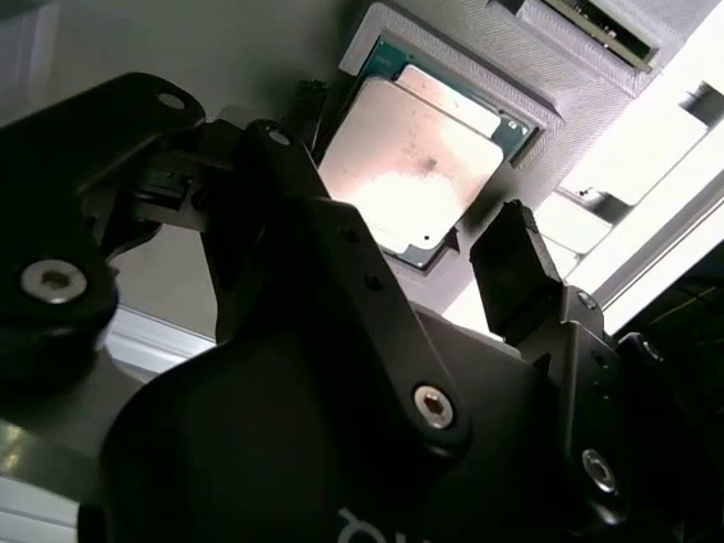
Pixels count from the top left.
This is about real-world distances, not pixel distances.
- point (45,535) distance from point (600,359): 352 millimeters
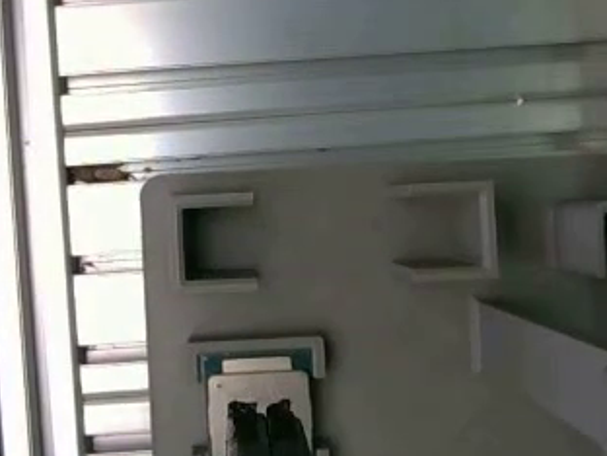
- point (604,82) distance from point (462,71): 64 millimeters
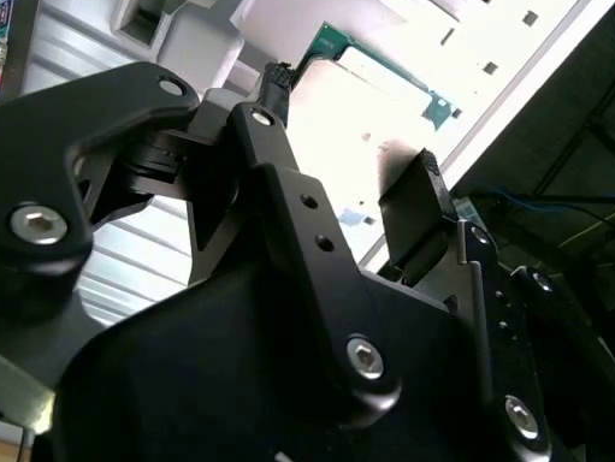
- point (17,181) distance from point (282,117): 69 millimeters
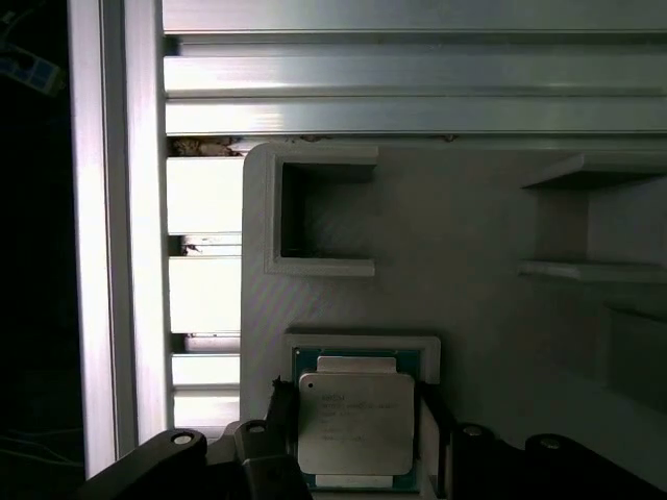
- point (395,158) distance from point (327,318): 68 millimeters
